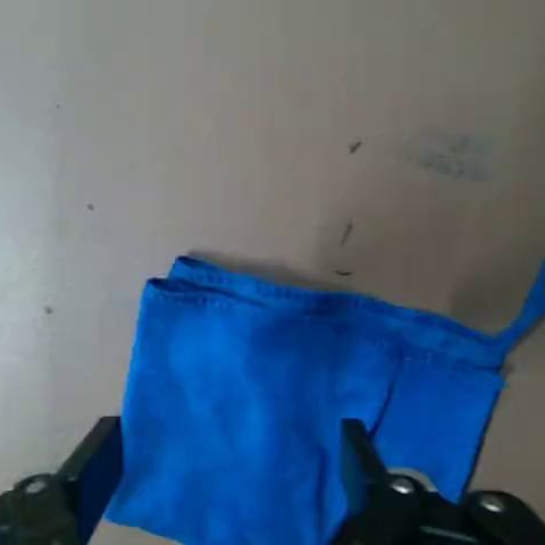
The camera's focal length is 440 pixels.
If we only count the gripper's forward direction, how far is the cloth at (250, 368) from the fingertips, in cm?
4.5 cm
